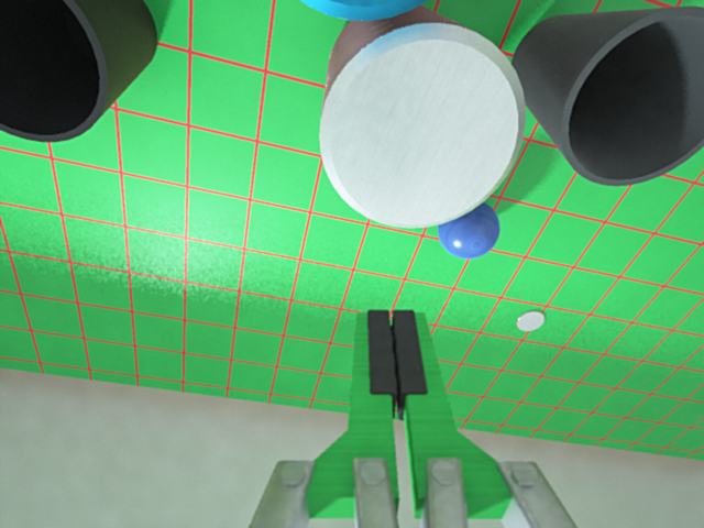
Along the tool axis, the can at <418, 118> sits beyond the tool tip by 5.7 centimeters.
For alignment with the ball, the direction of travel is right.
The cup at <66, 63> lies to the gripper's left.
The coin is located 27.0 centimeters from the end effector's fingertips.
